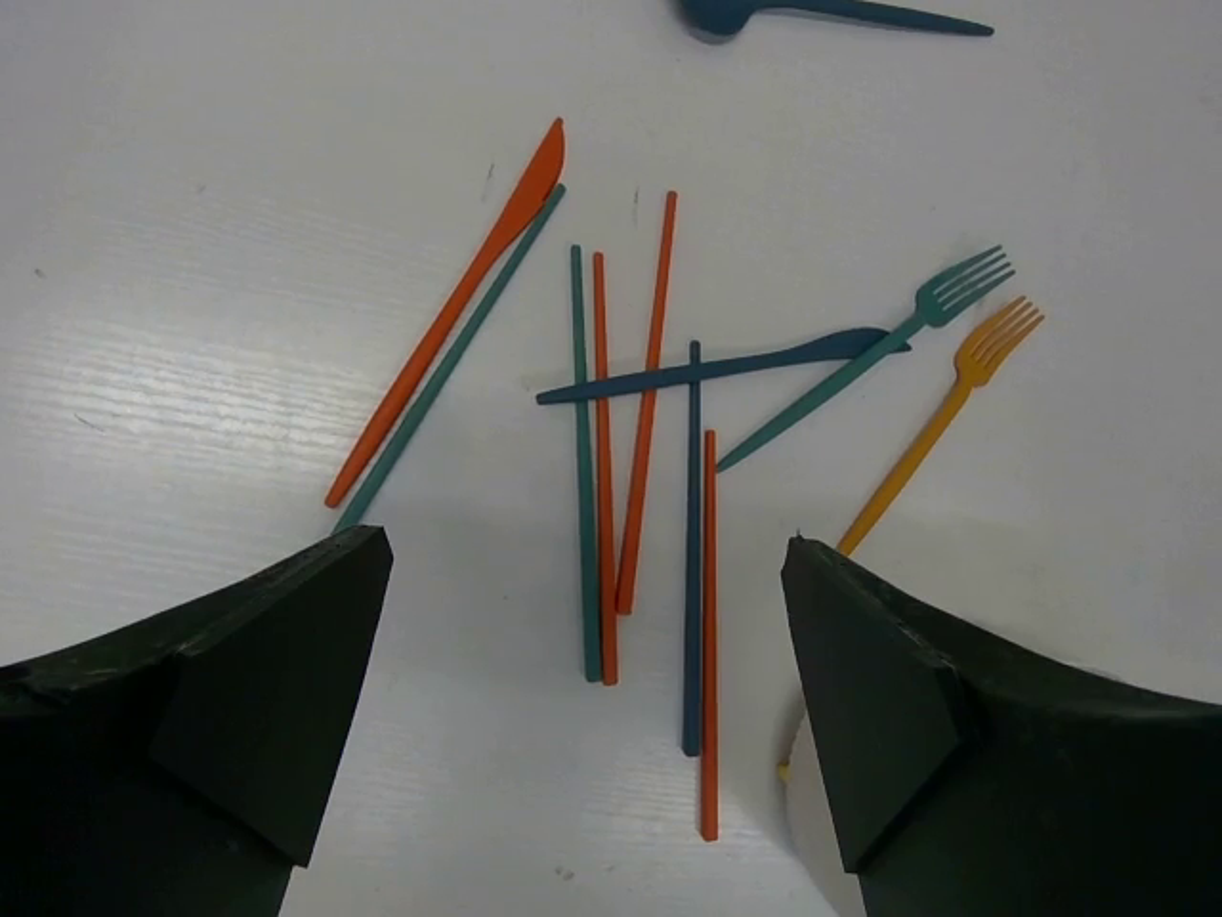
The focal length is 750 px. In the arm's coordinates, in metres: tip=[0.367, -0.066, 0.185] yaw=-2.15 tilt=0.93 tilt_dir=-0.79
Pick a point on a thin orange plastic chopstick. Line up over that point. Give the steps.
Thin orange plastic chopstick: pixel (634, 520)
Where the gripper would land: (486, 512)
Error right in the image ≈ 0.063 m
Error up in the image ≈ -0.004 m
Image right, in the arm's axes = (cos(yaw), sin(yaw)) = (cos(-2.15), sin(-2.15)) = (-0.547, -0.837)
Image up, in the arm's axes = (-sin(yaw), cos(yaw)) = (0.837, -0.547)
Move = error right × image right + error up × image up = 0.063 × (-0.547, -0.837) + (-0.004) × (0.837, -0.547) = (-0.038, -0.051) m
Goal = tip + move = (0.367, -0.066) + (-0.038, -0.051) = (0.329, -0.117) m
Distance to move = √((-0.038)² + (-0.051)²) = 0.064 m
Lined up already (within 0.02 m)? 0.064 ≥ 0.02, so no
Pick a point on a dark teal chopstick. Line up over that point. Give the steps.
Dark teal chopstick: pixel (694, 612)
Where the gripper would land: (486, 512)
Error right in the image ≈ 0.093 m
Error up in the image ≈ -0.045 m
Image right, in the arm's axes = (cos(yaw), sin(yaw)) = (cos(-2.15), sin(-2.15)) = (-0.547, -0.837)
Image up, in the arm's axes = (-sin(yaw), cos(yaw)) = (0.837, -0.547)
Move = error right × image right + error up × image up = 0.093 × (-0.547, -0.837) + (-0.045) × (0.837, -0.547) = (-0.089, -0.053) m
Goal = tip + move = (0.367, -0.066) + (-0.089, -0.053) = (0.278, -0.119) m
Distance to move = √((-0.089)² + (-0.053)²) = 0.104 m
Lined up already (within 0.02 m)? 0.104 ≥ 0.02, so no
